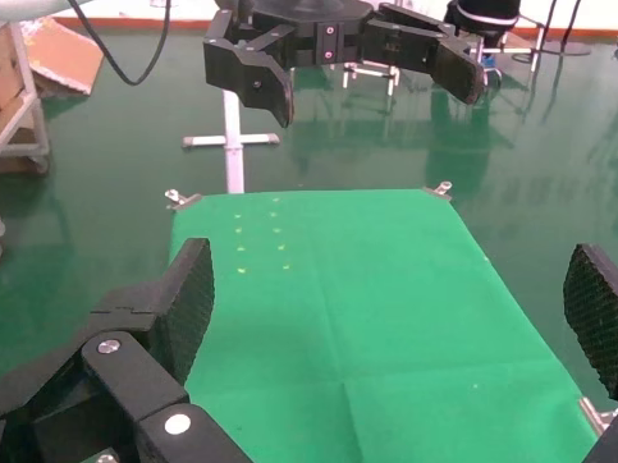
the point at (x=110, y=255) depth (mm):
2065
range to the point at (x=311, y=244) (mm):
1107
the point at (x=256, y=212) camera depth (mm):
1215
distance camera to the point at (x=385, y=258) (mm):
1059
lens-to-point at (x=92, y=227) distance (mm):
2215
